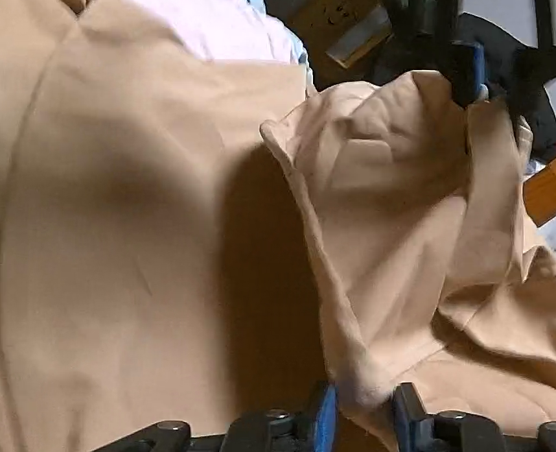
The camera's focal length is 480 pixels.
Q: Is distance camera to point 196,277 smaller than 10 centimetres?
A: No
Q: Is it point 54,103 or point 181,12 that's farther from the camera?
A: That would be point 181,12.
Q: Tell me how far into the scene point 69,351 sits, measured from the camera. A rough figure will do.
A: I'd say 17 centimetres.
Q: Camera distance of point 117,436? A rough figure will do.
A: The depth is 16 centimetres.
Q: Depth ordering question: point 555,399 in front of point 418,21 relative to the camera?
A: Yes
